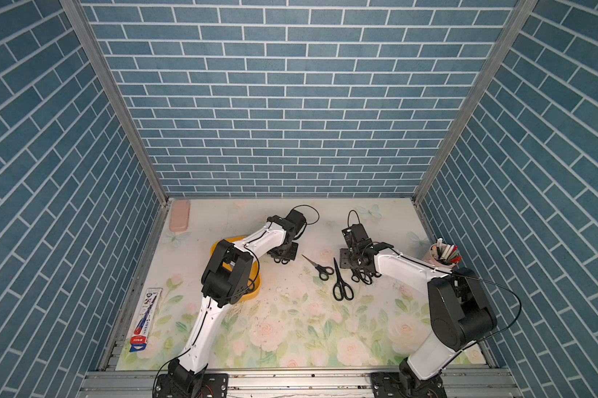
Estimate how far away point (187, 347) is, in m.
0.645
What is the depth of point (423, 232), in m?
1.124
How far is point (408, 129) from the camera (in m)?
1.012
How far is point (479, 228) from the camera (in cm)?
88.9
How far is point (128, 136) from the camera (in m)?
0.989
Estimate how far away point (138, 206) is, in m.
1.064
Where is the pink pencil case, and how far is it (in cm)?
(179, 216), 113.6 cm
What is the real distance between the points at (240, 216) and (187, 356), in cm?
65.8
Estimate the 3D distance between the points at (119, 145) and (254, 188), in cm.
54.5
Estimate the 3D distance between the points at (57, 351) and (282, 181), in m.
0.926
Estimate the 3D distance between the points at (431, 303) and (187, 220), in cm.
95.0
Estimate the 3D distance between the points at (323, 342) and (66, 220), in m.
0.807
